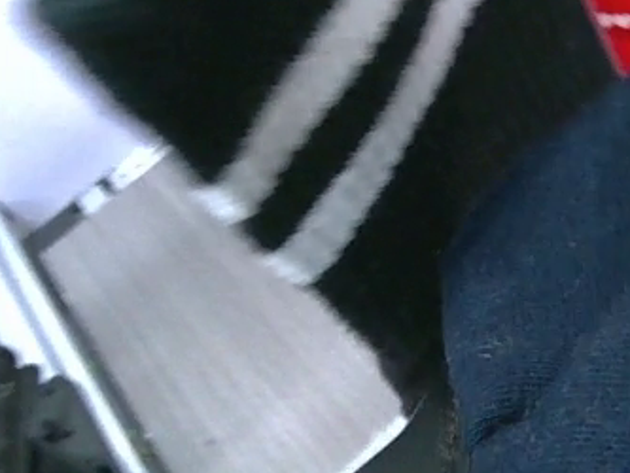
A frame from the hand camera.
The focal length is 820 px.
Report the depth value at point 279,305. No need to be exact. 21 in
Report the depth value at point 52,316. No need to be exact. 24 in
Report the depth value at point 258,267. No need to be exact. 22 in
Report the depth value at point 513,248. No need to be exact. 4 in
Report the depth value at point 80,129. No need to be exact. 29 in
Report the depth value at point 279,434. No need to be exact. 19 in
